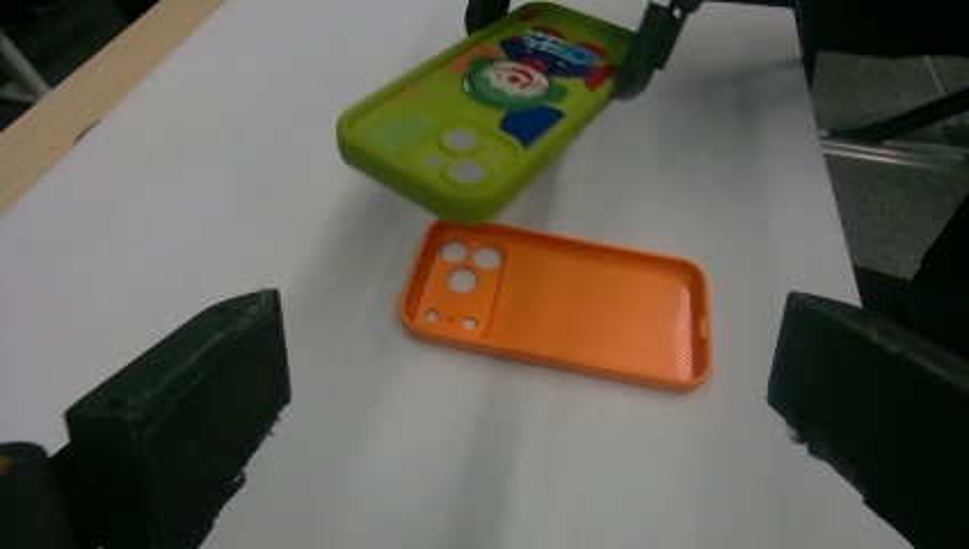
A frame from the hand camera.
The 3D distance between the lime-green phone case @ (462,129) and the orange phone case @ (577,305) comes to 12 cm.
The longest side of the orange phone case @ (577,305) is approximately 15 cm.
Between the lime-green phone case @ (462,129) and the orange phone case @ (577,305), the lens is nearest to the lime-green phone case.
